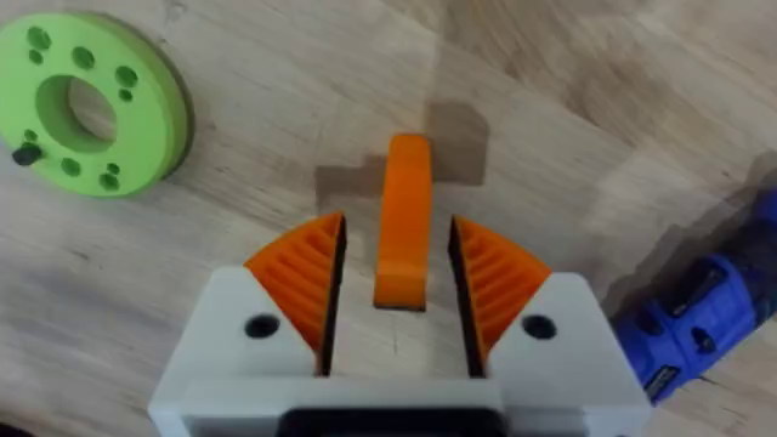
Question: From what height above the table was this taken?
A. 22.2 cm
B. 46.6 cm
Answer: A

